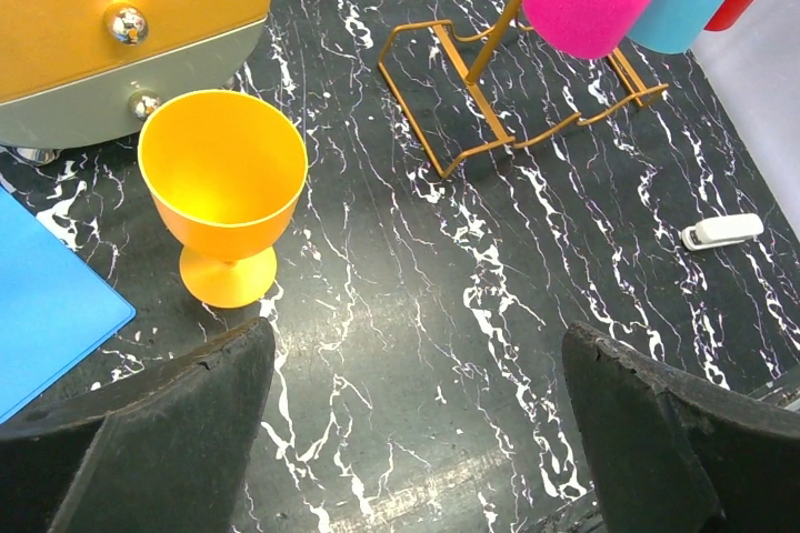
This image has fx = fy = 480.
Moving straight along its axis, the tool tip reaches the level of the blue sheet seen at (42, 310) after 0.111 m.
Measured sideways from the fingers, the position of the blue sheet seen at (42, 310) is 0.268 m to the left.
